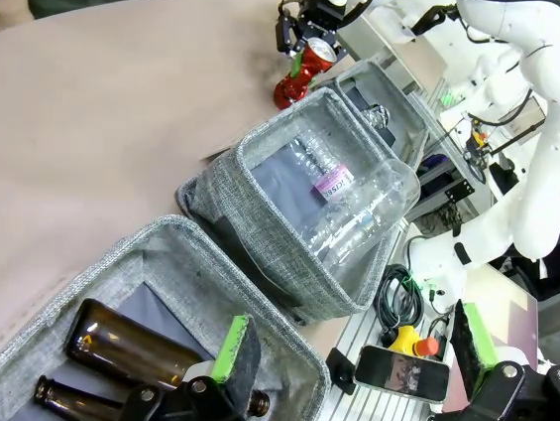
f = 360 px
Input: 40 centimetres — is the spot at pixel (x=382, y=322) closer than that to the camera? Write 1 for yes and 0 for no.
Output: 0
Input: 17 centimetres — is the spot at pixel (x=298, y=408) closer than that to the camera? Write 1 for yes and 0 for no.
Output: 0
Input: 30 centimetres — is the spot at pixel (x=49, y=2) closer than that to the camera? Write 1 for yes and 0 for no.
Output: 0
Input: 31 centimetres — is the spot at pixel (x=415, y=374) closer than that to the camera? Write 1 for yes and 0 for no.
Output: 0
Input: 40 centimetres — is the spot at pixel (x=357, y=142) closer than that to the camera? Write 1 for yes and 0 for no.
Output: 0
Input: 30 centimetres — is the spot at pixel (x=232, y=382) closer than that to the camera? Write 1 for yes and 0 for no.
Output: 1
